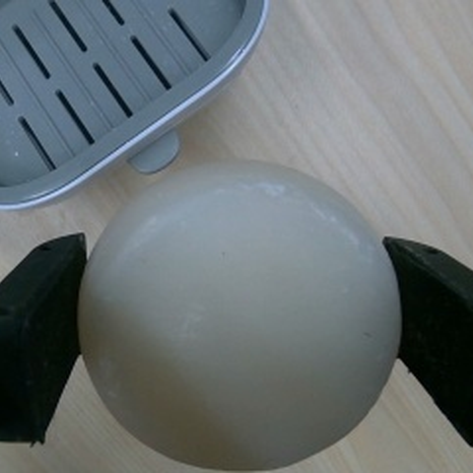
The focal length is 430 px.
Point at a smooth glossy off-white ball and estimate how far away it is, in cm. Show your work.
Location: (239, 312)
Opposite edges: (79, 316), (399, 316)
Size in pixels = 399 − 79 = 320 px
True size ≈ 5.9 cm
Distance from the camera = focal length × true size ÷ size in pixels = 430 × 5.9 ÷ 320 = 7.9 cm
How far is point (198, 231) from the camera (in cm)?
7.3
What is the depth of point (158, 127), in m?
0.123
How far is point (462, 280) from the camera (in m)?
0.075
